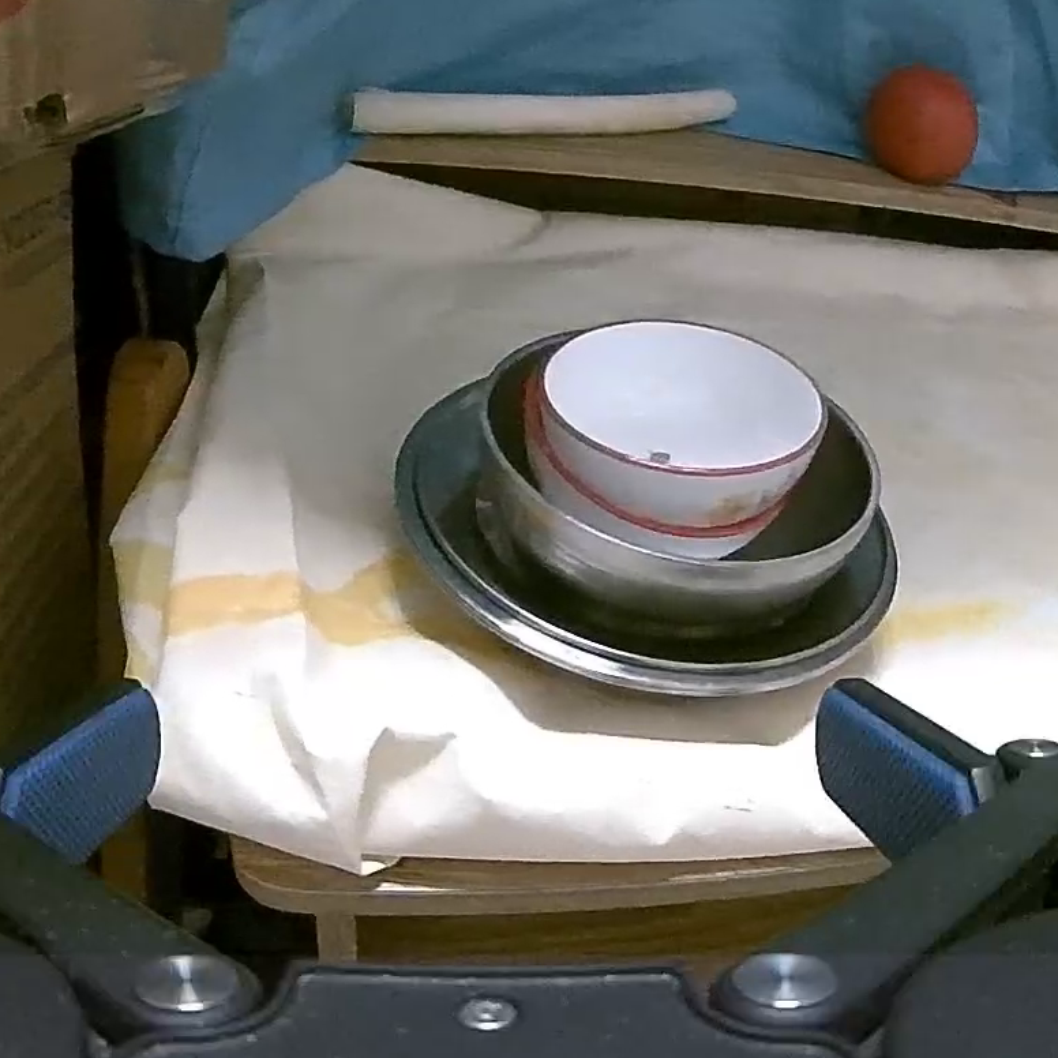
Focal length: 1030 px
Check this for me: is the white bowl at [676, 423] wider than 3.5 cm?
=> yes
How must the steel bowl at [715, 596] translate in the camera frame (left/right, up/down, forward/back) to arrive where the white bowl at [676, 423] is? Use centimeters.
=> left: 0.7 cm, up: 4.8 cm, forward: 2.1 cm
